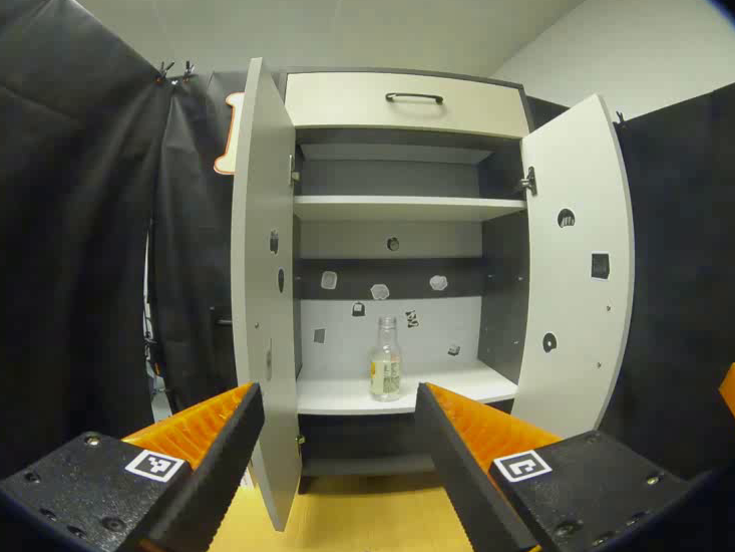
So how far away from us is the spot at (x=169, y=197) in this picture? [cm]
=> 75.7 centimeters
I need to know: is the open cabinet at (x=402, y=208) over 30 centimeters from the camera?
=> yes
Can you tell me which is farther away, the spot at (x=456, y=174) or the spot at (x=238, y=200)?
=> the spot at (x=456, y=174)
how far is it the open cabinet at (x=402, y=208) to the shut drawer at (x=408, y=103)
[cm]
=> 23.8 centimeters
Could you estimate how far the shut drawer at (x=408, y=103) is from the camera? [cm]
=> 53.0 centimeters
distance from the spot at (x=456, y=174) to the spot at (x=238, y=50)? [cm]
=> 219.1 centimeters
